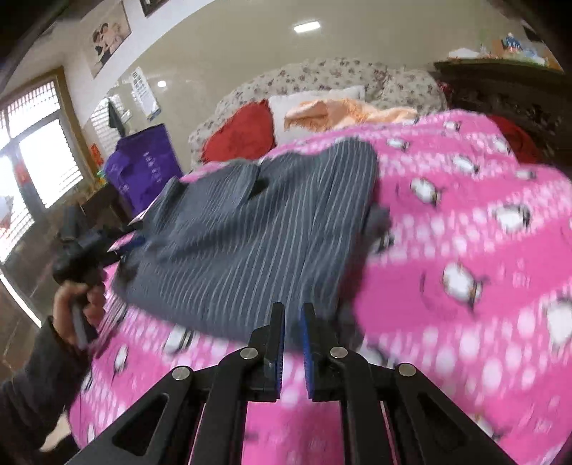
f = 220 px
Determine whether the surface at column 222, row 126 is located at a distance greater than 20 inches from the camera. yes
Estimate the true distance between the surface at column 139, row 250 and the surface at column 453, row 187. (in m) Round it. 0.49 meters
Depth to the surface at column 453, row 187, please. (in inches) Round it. 9 inches
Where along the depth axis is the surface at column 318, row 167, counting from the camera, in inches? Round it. 10 inches
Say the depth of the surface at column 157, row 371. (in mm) 179 millimeters
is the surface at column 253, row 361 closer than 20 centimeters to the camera yes
